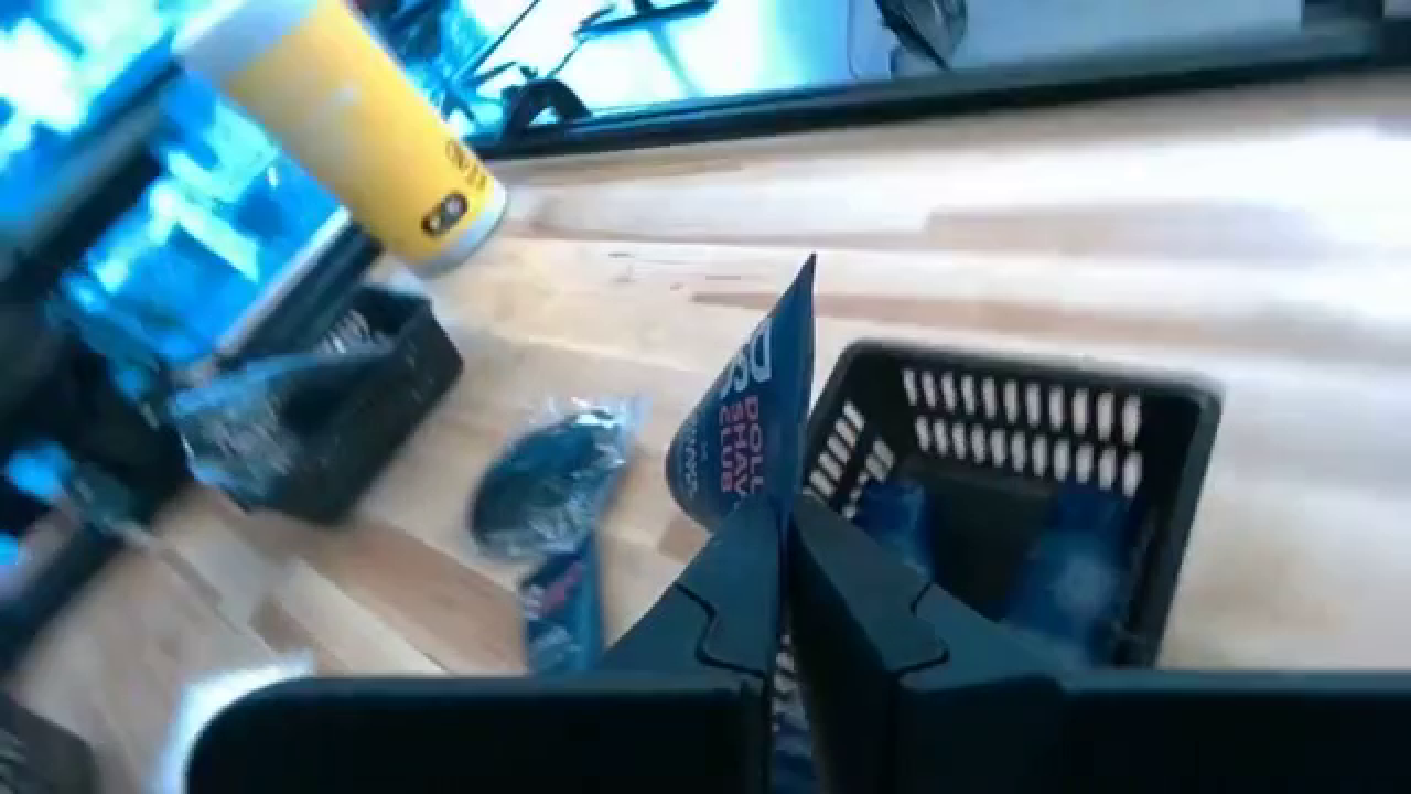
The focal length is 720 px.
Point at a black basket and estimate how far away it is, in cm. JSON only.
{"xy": [375, 415], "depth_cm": 42.9}
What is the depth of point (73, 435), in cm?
51.9
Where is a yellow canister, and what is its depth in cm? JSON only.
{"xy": [292, 56], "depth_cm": 45.2}
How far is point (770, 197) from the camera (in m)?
0.425
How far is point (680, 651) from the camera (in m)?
0.061
